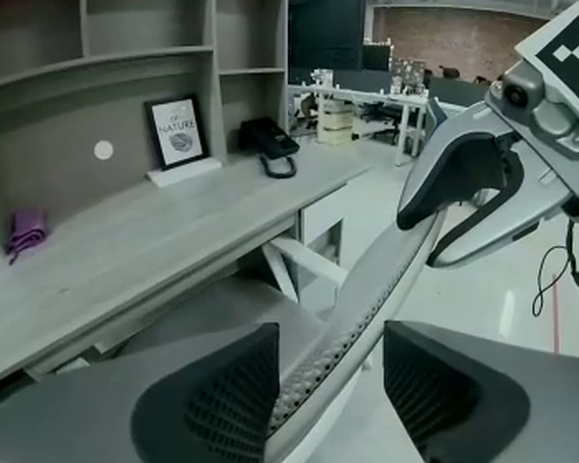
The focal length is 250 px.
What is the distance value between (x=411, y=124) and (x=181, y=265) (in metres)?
3.466

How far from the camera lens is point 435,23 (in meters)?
3.438

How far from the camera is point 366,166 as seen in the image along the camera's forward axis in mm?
728

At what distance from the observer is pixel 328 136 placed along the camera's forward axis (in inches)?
128.08

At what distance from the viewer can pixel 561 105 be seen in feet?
0.260

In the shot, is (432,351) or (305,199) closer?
(432,351)

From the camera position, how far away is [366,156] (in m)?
2.857

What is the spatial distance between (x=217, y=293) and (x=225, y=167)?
0.443m

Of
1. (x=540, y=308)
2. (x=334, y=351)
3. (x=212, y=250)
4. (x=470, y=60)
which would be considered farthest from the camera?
(x=470, y=60)

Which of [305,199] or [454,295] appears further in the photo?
[454,295]

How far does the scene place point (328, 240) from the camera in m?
0.883

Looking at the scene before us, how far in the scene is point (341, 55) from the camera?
0.999 m

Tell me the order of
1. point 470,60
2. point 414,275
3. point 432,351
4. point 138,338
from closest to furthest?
point 432,351 → point 414,275 → point 138,338 → point 470,60

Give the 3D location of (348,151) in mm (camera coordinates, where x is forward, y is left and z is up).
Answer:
(3024, -739, 1033)

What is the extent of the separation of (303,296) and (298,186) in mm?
383

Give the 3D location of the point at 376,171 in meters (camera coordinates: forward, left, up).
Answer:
(2.484, -0.917, 0.641)

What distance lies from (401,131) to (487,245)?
106.85 inches

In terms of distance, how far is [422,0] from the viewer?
10.931 feet

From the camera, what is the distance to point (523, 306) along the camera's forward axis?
0.986 meters

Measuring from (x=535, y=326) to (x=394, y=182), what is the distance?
1.713 meters

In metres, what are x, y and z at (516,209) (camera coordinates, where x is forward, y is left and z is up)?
(0.106, -0.129, 0.010)

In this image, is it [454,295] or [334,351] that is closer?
[334,351]

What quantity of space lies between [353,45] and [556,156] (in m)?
1.182
